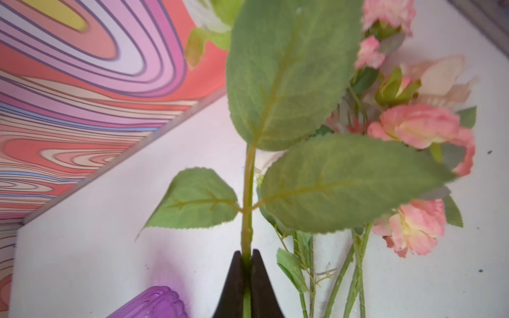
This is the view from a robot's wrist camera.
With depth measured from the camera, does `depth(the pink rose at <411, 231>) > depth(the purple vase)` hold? No.
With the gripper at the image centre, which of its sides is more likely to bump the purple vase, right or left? Left.
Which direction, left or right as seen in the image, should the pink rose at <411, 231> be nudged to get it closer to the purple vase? Left.
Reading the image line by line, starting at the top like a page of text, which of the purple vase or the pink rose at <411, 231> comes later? The purple vase.
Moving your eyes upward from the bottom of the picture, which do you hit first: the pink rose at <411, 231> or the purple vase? The purple vase.
